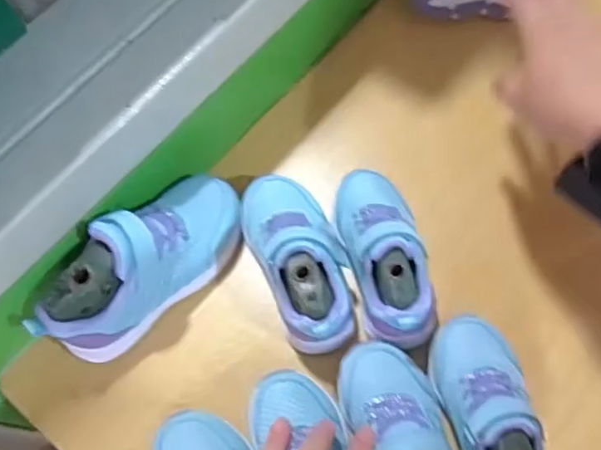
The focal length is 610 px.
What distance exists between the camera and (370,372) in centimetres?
45.1

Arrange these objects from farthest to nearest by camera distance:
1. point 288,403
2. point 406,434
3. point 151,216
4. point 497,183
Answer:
point 497,183, point 151,216, point 288,403, point 406,434

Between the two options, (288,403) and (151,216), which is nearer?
(288,403)

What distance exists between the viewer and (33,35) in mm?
483

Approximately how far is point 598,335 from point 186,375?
0.34m

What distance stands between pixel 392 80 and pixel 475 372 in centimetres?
30.4

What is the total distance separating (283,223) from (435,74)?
229mm

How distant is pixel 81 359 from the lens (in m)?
0.51

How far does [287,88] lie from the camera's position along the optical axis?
23.45 inches

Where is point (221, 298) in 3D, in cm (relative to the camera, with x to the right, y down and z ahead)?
(-6.7, 6.3, 52.4)

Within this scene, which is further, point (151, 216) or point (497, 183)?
point (497, 183)

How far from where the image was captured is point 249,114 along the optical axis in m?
0.57

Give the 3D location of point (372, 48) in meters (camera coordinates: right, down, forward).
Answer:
(0.072, -0.175, 0.609)

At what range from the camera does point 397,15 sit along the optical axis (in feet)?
2.02

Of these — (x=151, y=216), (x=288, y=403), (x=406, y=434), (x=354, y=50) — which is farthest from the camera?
(x=354, y=50)

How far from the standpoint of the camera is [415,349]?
47.8cm

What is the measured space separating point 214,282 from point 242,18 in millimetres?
216

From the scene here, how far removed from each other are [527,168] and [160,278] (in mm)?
335

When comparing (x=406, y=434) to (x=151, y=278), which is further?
(x=151, y=278)

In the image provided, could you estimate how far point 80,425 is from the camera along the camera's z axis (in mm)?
486

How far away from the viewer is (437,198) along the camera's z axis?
22.03 inches

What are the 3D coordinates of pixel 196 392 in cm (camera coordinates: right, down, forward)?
(-8.5, 13.8, 49.8)

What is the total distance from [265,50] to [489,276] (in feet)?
0.91
